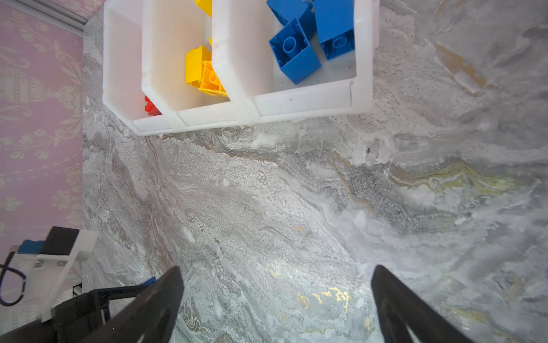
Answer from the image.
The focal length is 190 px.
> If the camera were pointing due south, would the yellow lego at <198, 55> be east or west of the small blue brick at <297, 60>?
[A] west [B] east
[B]
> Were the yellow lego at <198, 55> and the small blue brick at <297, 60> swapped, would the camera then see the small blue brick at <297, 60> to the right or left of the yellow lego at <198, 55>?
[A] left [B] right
[A]
